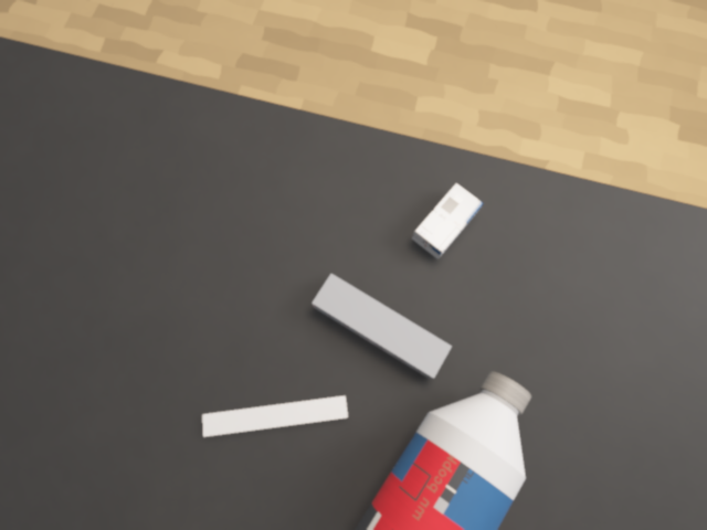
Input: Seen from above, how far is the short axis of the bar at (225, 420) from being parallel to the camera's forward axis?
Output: 7 degrees
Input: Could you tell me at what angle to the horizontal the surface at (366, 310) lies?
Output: 0 degrees
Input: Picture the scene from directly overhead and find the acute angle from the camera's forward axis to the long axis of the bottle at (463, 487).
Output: 31 degrees
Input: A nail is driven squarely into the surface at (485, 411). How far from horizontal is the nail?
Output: 46 degrees
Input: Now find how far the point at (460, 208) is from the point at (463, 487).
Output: 19.8 cm
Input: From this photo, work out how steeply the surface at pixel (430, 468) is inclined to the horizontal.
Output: 38 degrees
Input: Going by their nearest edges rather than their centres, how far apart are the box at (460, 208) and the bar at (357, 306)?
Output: 5.7 cm
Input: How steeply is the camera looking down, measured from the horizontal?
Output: 74 degrees
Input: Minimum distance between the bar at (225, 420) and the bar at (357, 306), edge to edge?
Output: 4.3 cm
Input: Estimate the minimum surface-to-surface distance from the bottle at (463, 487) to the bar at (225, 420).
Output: 4.8 cm
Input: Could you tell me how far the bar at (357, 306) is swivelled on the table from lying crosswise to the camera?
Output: 32 degrees
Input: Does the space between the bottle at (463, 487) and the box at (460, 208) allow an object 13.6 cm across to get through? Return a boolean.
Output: False
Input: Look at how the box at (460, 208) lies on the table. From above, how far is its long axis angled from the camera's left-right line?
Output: 50 degrees
